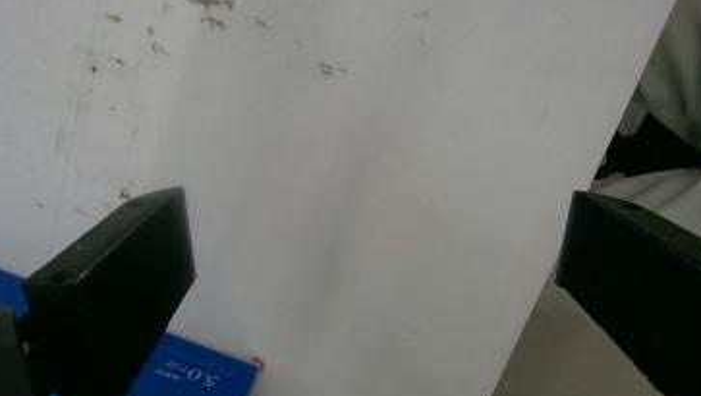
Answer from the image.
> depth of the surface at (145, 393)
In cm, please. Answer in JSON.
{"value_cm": 21.8}
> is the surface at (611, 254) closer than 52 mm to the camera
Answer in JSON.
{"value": false}
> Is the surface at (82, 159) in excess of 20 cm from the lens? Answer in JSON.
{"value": true}
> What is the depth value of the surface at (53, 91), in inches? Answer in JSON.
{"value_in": 9.5}
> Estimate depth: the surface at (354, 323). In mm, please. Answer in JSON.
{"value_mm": 260}
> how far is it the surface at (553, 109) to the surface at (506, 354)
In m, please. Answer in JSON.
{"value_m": 0.149}
